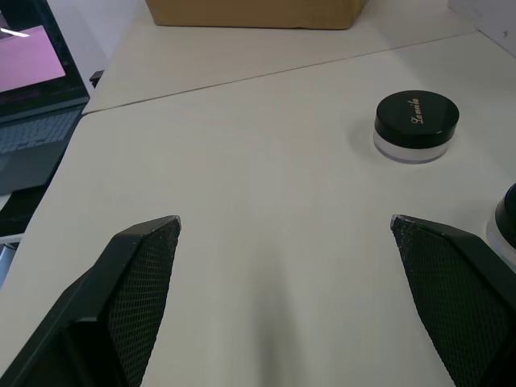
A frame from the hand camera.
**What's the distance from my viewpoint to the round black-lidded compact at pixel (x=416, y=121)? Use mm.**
about 206mm

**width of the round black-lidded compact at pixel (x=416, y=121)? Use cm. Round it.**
about 5cm

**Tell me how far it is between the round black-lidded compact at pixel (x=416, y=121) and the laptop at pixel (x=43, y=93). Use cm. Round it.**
about 73cm

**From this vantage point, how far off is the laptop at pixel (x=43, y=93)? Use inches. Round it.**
about 26in

